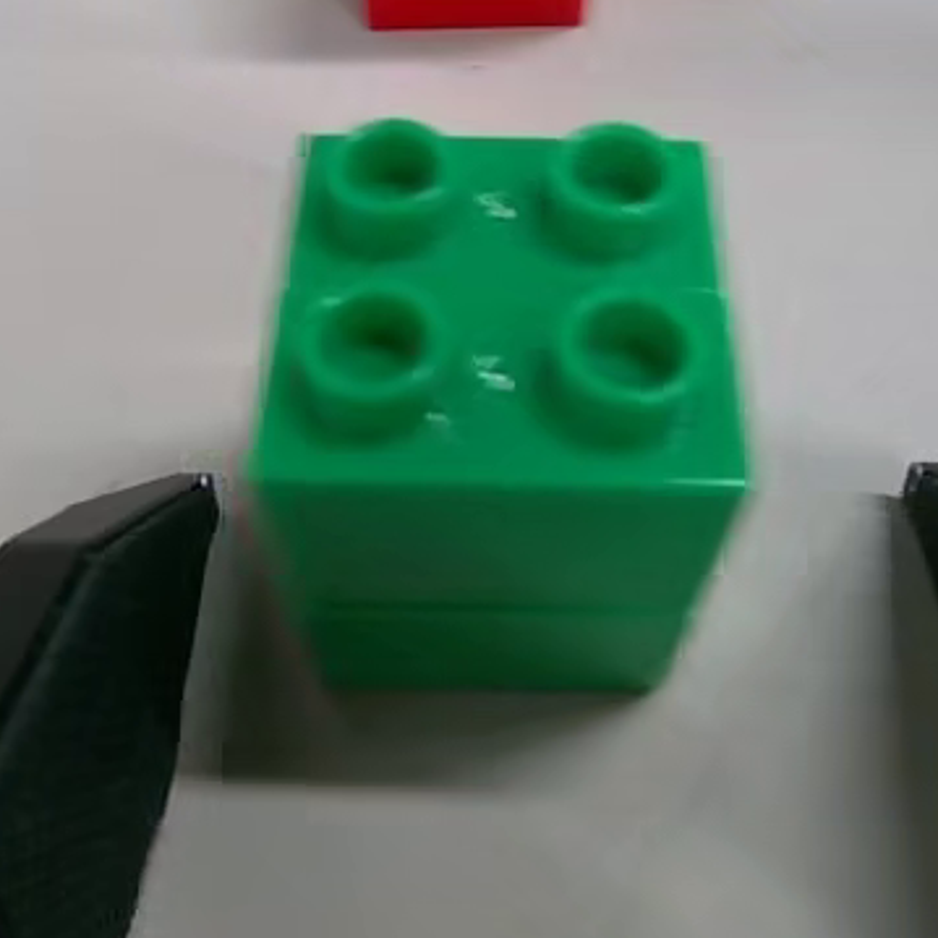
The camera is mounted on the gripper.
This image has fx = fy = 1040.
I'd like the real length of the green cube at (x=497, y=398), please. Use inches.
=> 1.8
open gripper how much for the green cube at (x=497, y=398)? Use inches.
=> 1.2
